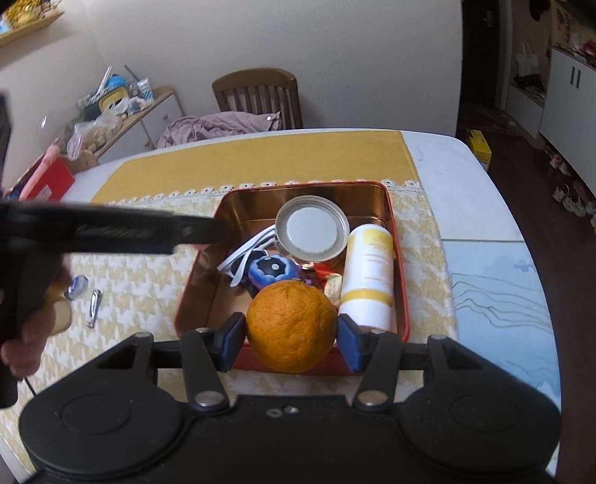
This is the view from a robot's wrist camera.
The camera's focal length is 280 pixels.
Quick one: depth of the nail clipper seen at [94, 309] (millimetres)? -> 311 millimetres.
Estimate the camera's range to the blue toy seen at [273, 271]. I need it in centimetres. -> 23.5 centimetres.
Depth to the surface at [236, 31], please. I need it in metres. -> 0.837 metres.
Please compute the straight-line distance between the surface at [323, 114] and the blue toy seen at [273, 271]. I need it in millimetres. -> 1088 millimetres.
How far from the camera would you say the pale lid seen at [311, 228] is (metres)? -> 0.281 metres.
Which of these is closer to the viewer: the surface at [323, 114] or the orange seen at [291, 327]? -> The orange seen at [291, 327].
